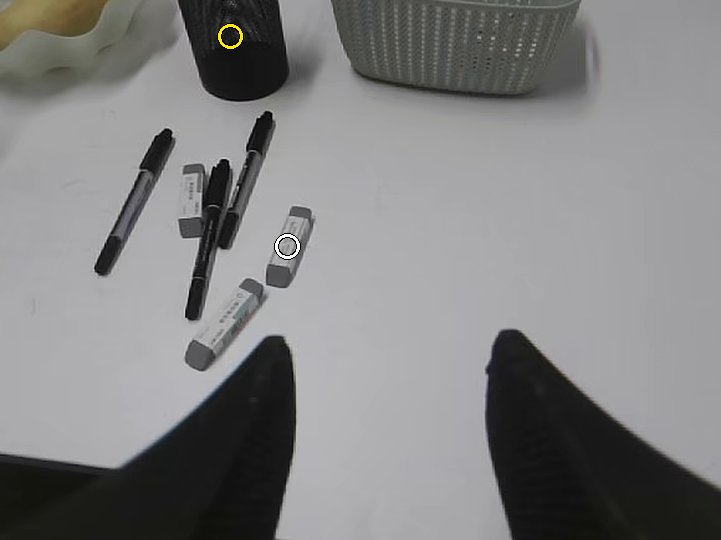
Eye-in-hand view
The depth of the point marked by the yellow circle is 45.6 centimetres.
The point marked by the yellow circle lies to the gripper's left.
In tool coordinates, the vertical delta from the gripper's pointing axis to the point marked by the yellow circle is 3.3 centimetres up.
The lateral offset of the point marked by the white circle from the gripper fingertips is 6.5 centimetres to the left.
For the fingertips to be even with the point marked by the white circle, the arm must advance 26.7 centimetres.
